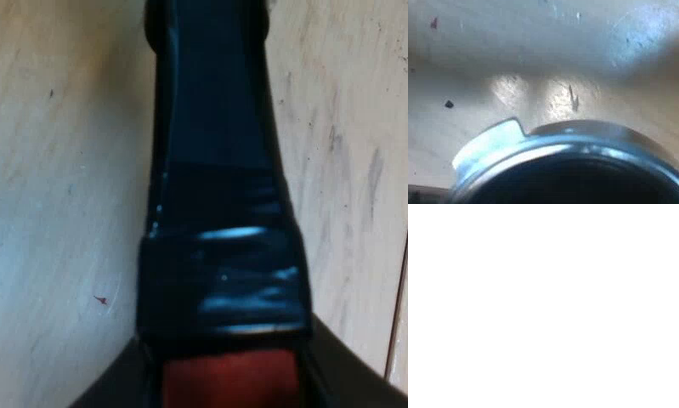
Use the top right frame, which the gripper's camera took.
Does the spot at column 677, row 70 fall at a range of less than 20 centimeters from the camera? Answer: no
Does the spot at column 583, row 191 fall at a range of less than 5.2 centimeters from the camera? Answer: no
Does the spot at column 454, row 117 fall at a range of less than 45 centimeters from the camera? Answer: yes
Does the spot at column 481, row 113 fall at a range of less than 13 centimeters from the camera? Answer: no
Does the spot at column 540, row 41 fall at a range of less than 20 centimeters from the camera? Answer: no
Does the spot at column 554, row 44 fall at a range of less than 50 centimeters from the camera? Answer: yes
